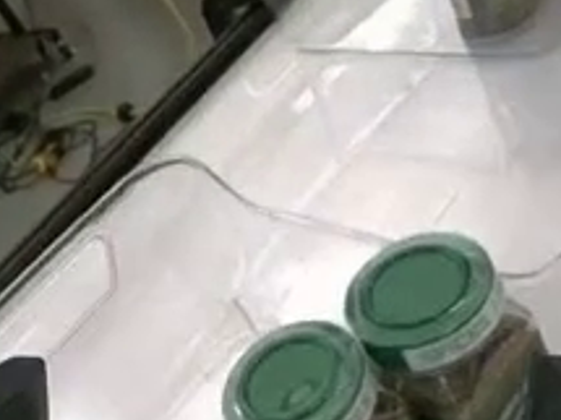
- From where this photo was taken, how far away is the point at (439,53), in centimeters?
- 55.6 cm or so.
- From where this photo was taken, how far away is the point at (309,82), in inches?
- 23.9 in, roughly.
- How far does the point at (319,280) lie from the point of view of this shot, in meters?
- That's 0.443 m.
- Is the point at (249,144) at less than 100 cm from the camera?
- Yes.
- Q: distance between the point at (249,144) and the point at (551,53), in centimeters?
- I get 19.9 cm.
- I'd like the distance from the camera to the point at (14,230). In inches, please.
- Its depth is about 100.6 in.
